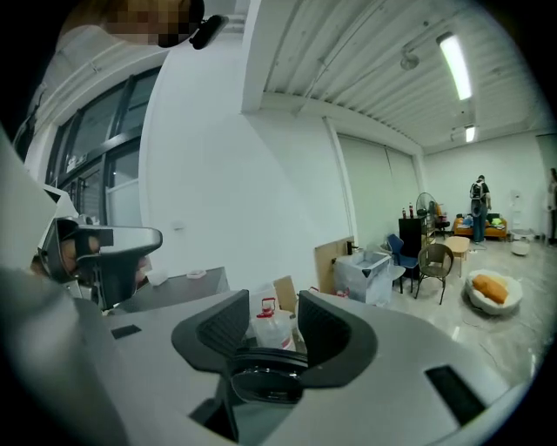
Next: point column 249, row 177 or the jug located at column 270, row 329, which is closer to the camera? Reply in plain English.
It's the jug located at column 270, row 329.
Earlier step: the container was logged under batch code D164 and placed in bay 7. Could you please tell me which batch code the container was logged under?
D164
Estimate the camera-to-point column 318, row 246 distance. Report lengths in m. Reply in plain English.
Estimated at 1.422 metres.
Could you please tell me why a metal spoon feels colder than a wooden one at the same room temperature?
Metal conducts heat away from your hand faster than wood does.
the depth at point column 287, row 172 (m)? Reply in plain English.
Roughly 1.322 metres.
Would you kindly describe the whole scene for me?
A dark two-fingered gripper is in the foreground above a grey surface, with a container that has red parts visible between its fingers. Behind it is a bright room with white walls, tall dark-framed windows on the left and long ceiling lights on the right. Chairs, a standing fan, a round white bed-like item with an orange cushion-like object, and a person can be seen towards the back.
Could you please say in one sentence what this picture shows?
It is a wide-angle view past a dark gripper over a grey surface, looking into a large white room with chairs, a fan and a person in the background.
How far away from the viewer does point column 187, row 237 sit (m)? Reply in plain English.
Roughly 1.062 metres from the viewpoint.
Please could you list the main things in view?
Gripper, grey surface, container with red parts, windows, chairs, fan, ceiling lights, person
